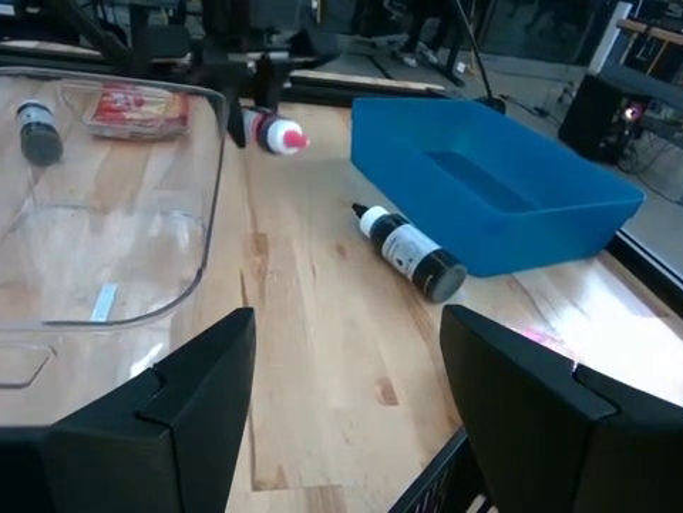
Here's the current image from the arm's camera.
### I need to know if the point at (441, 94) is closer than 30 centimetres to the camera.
No.

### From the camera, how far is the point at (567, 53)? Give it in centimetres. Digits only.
450.3

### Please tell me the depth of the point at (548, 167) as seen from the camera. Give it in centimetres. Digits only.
51.3

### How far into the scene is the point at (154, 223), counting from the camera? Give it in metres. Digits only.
0.374

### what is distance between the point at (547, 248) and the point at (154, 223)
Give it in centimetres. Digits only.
33.2

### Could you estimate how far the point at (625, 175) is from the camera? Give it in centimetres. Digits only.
317.9

